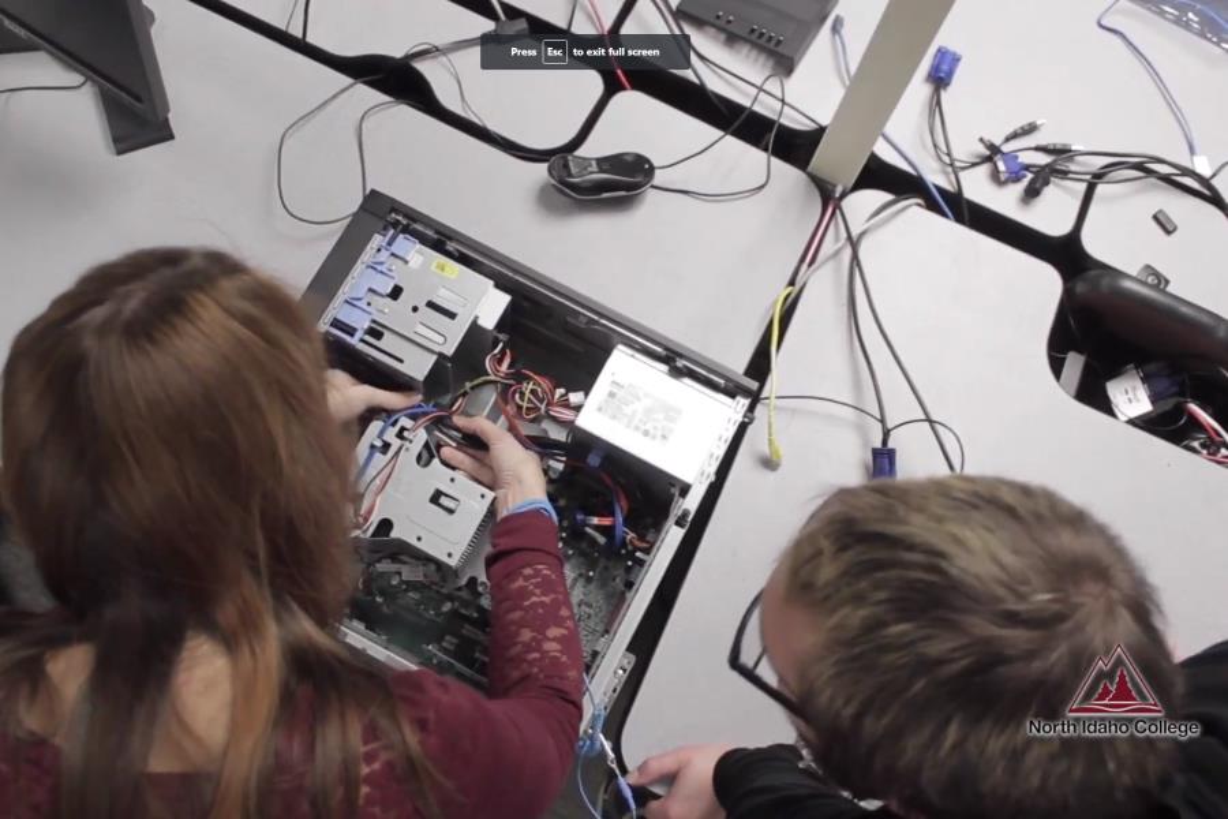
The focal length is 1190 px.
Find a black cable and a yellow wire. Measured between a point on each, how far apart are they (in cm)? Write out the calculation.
Black cable: pixel (883, 331), depth ≈ 109.5 cm
Yellow wire: pixel (772, 377), depth ≈ 107.5 cm
Offset in the image plane ≈ 11.3 cm
Depth offset = 109.5 - 107.5 = 2.0 cm
Total distance = sqrt(offset in the image plane^2 + depth offset^2) = sqrt(11.3^2 + 2.0^2) = 11.5 cm
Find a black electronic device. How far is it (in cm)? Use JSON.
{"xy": [536, 388], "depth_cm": 104.2}
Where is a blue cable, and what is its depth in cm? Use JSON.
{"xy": [886, 137], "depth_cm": 119.4}
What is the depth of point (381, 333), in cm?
99.9
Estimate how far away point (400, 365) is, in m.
0.991
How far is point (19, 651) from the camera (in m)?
0.747
